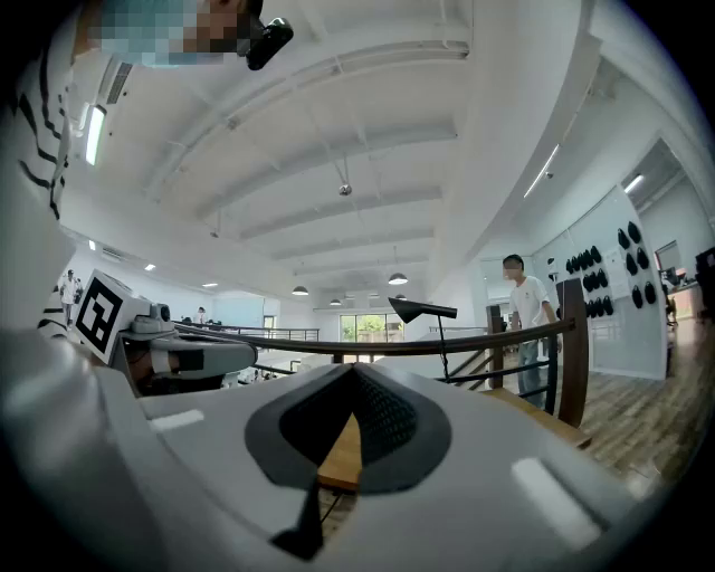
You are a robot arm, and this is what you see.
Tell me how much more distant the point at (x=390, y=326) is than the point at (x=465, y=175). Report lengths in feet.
15.5
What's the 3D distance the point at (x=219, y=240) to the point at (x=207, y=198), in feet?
7.0
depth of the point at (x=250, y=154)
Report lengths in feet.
7.5
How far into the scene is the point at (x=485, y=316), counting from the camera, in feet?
9.1
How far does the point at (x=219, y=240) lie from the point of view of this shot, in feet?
15.8
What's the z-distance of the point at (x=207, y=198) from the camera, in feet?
10.0
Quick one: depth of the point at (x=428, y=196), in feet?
11.0
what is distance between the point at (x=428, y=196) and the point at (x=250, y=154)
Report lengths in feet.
12.0
